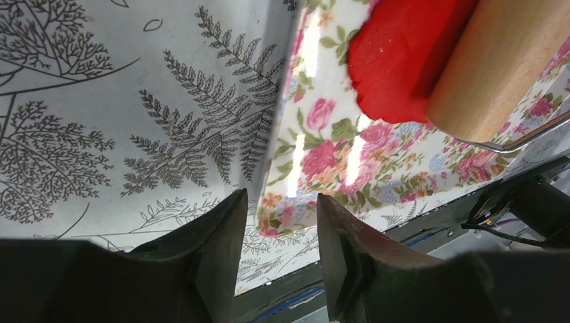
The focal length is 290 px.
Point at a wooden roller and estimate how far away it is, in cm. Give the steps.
Position in the image: (517, 30)
Opposite edges: (463, 33), (531, 84)
Apparent span = sqrt((531 - 463)**2 + (84 - 33)**2) = 85 px
Physical span ~ 4.1 cm
Distance = focal length * physical span / apparent span = 290 * 4.1 / 85 = 14.0 cm
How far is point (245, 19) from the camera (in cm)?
11.1
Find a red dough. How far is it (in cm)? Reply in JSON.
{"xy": [404, 42], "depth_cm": 14.6}
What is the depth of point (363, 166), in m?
0.21
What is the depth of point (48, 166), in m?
0.11
